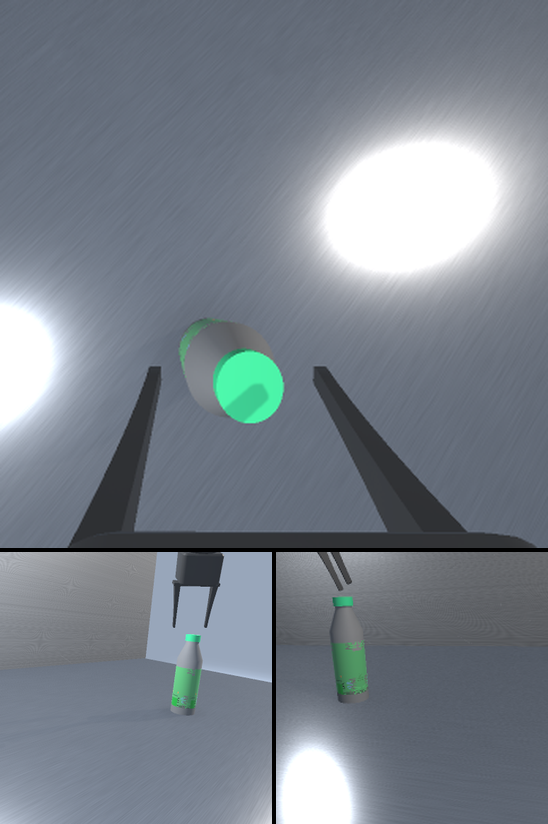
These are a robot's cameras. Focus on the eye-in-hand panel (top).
So how far away from us is point <2, 450> in this picture? Use mm.
267

Now find how far the bottle at <237, 374> is from point <2, 450>. Use mm.
243

depth of point <236, 340>
Use mm.
196

